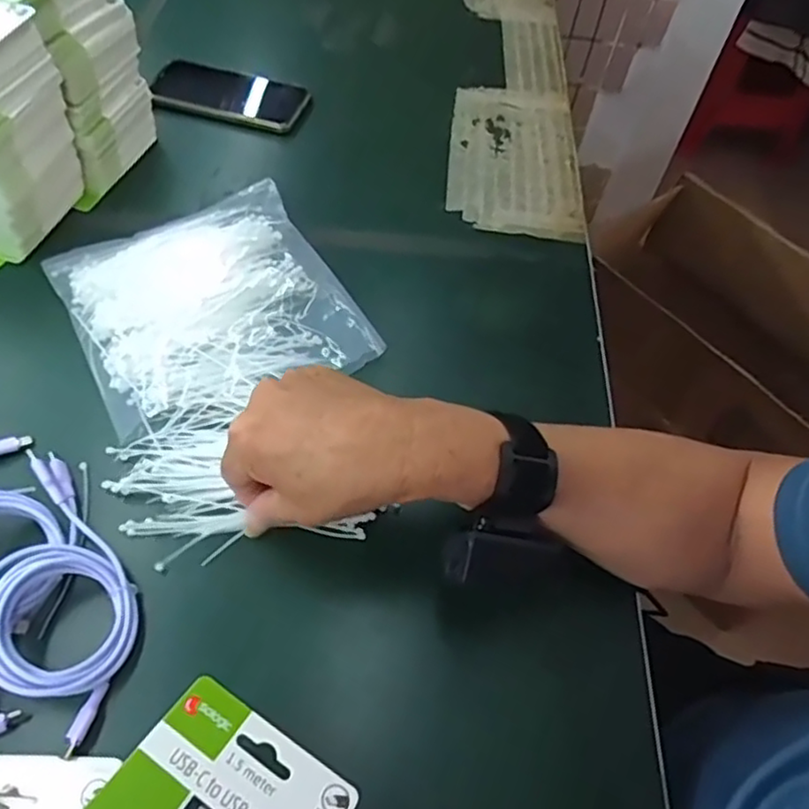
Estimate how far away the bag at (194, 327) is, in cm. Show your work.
Edges: (88, 364), (335, 275)
Physical span ≈ 20.9 cm
Span in the image = √((335 - 88)² + (364 - 275)²) = 263 px
Focal length ≈ 650 px
Distance = focal length · physical span / span in the image = 650 · 20.9 / 263 = 51.7 cm
